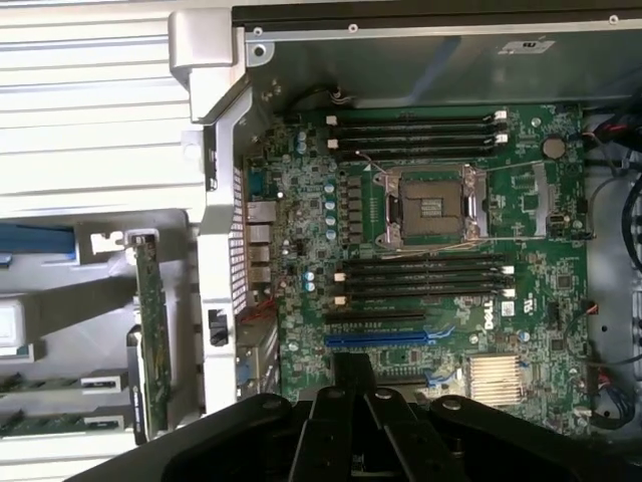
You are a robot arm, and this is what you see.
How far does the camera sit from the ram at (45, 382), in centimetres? It's roughly 37.4 cm from the lens.
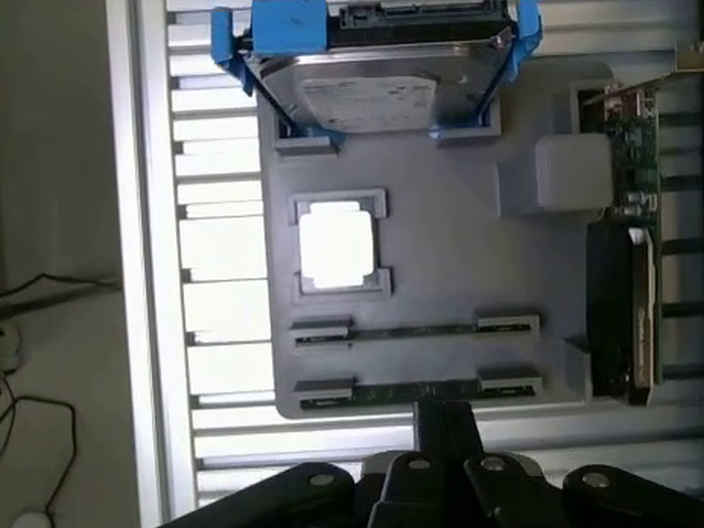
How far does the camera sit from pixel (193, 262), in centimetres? It's roughly 38.2 cm from the lens.
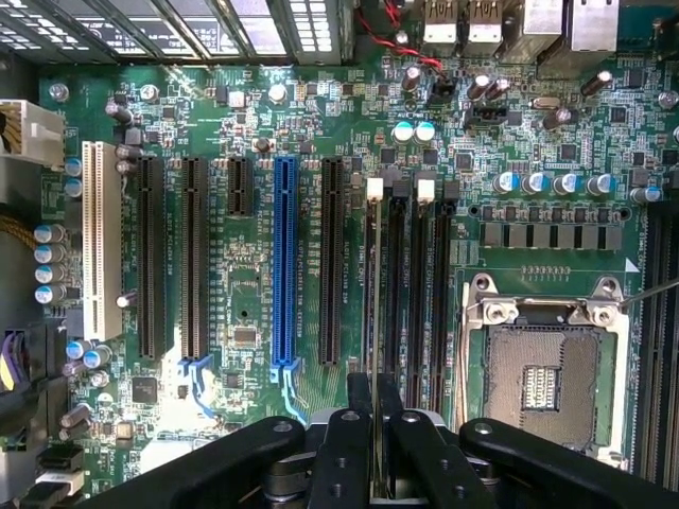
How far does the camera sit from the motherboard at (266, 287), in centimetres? It's roughly 19.2 cm from the lens.
